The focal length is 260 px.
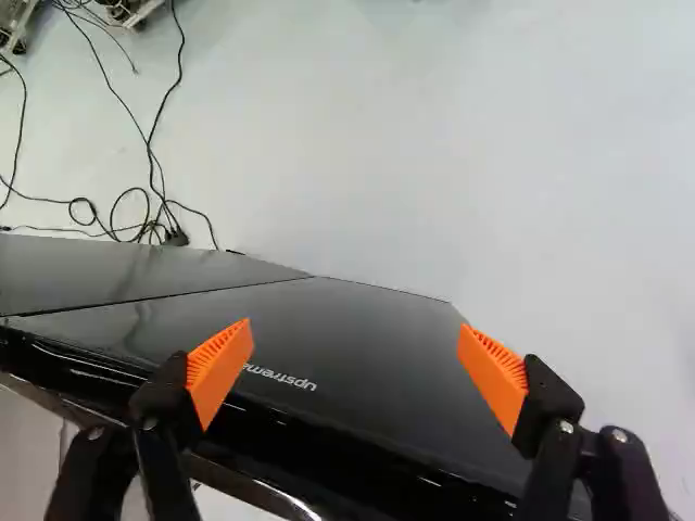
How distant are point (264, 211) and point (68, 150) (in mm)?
1109

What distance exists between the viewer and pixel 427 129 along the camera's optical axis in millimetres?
876

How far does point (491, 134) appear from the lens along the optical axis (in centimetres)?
83.8

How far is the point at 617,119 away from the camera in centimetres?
76.6

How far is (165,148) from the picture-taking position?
108.5cm

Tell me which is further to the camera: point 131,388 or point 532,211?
point 532,211

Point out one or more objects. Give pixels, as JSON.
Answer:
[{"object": "door", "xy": [357, 337]}]

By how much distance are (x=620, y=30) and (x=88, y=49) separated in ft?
7.14

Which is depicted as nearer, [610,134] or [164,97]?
[610,134]

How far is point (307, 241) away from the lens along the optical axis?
968 mm

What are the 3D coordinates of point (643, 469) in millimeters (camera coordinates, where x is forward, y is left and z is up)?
(85, -101, -70)

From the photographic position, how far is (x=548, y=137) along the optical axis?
2.641 ft

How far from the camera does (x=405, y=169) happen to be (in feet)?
2.92

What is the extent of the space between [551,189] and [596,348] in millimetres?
516

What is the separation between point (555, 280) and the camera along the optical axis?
31.79 inches

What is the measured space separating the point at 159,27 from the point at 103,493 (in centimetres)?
168.8

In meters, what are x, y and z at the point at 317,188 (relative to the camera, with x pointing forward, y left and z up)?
(0.954, 0.145, 0.305)

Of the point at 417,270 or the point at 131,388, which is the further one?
the point at 417,270
